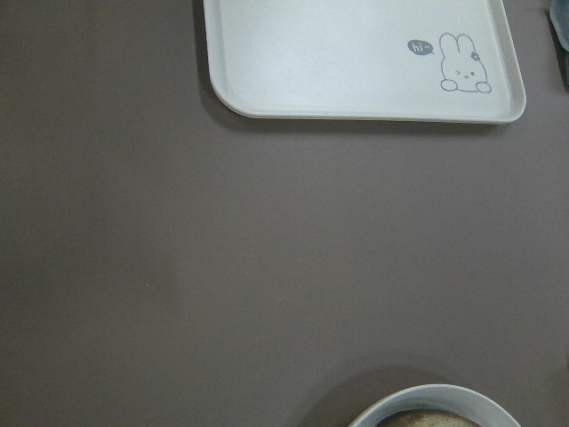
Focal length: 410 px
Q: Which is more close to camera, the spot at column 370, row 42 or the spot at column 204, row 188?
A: The spot at column 204, row 188.
